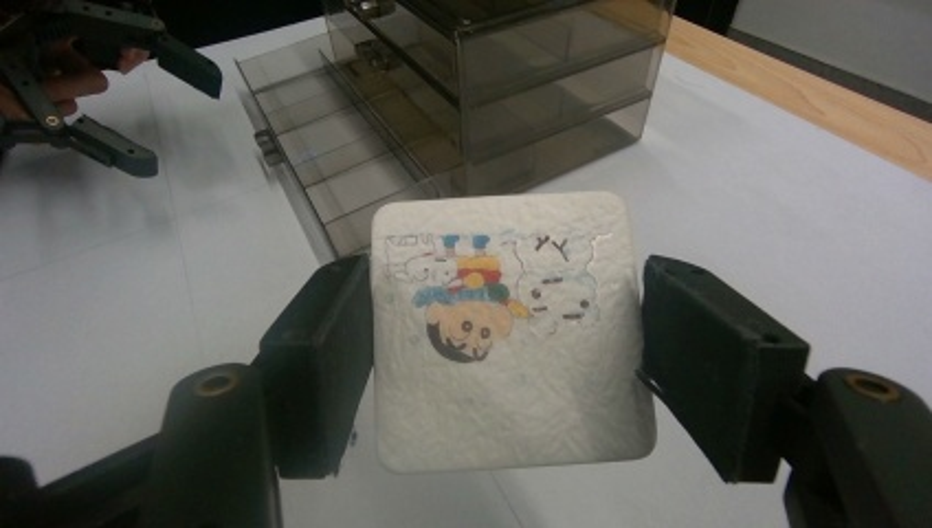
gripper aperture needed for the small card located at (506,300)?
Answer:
5.0 cm.
